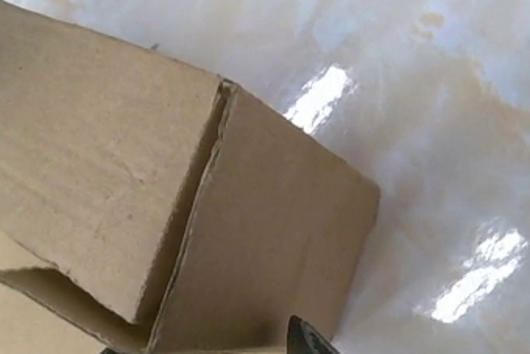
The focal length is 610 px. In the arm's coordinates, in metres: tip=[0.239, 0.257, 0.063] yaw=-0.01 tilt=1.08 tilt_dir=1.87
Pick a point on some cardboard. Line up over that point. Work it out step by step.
Cardboard: pixel (180, 220)
Spot straight below the gripper: (303, 334)
Gap right in the picture ≈ 0.013 m (as if seen from straight overhead; perspective puts the point's pixel left of the landing spot)
Gap up in the picture ≈ 0.022 m
Picture right, in the arm's axes = (cos(yaw), sin(yaw)) = (cos(-0.01), sin(-0.01)) = (1.000, -0.010)
Picture up, in the arm's axes = (-sin(yaw), cos(yaw)) = (0.010, 1.000)
Move = gap right × picture right + gap up × picture up = 0.013 × (1.000, -0.010) + 0.022 × (0.010, 1.000) = (0.013, 0.022) m
New position = tip + move = (0.239, 0.257) + (0.013, 0.022) = (0.252, 0.279) m
Length of the move = √(0.013² + 0.022²) = 0.026 m
Already lined up (within 0.02 m)? 0.026 ≥ 0.02, so no
